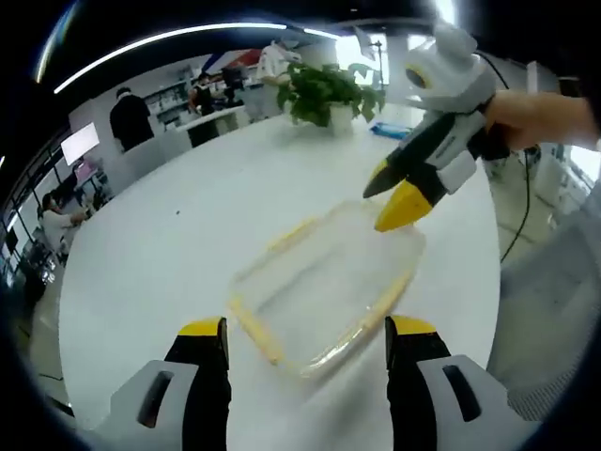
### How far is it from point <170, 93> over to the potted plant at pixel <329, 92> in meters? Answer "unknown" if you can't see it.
3.905

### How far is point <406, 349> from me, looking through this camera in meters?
0.064

